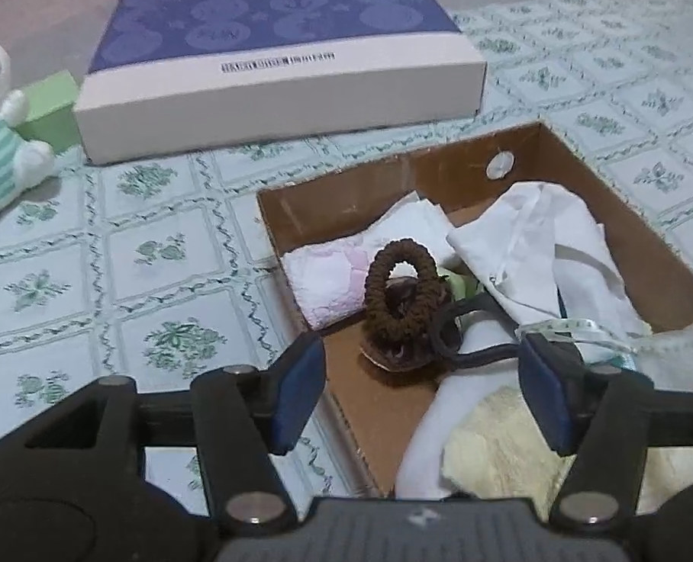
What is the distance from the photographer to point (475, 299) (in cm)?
30.7

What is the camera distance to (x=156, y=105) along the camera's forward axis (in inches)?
16.91

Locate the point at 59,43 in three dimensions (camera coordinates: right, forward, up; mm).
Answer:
(-378, 616, 285)

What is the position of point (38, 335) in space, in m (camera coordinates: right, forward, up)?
(-0.209, 0.345, -0.042)

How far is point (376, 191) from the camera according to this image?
37.5cm

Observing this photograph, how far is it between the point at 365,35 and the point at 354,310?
0.277 meters

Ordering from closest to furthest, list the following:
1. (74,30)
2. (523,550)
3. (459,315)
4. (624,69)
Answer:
1. (523,550)
2. (459,315)
3. (624,69)
4. (74,30)

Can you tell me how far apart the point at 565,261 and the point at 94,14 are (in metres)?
0.690

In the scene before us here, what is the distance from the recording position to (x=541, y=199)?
32.5 centimetres

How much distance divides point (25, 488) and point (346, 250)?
30.8cm

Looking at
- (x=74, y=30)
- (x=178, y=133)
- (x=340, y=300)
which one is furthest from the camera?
(x=74, y=30)

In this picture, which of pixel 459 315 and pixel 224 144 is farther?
pixel 224 144

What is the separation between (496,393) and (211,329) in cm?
18.1

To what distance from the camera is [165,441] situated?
0.094 m

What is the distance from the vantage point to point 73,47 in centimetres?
60.5

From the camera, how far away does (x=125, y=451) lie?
7.5 centimetres

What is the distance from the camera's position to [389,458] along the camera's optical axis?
0.294 m

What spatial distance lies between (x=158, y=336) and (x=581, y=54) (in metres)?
0.533

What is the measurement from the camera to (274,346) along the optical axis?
0.345 meters

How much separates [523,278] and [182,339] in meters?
0.210

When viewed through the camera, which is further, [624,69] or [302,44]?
[624,69]

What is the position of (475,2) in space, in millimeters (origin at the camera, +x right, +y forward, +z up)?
(165, 672, 365)

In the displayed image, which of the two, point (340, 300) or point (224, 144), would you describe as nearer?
point (340, 300)
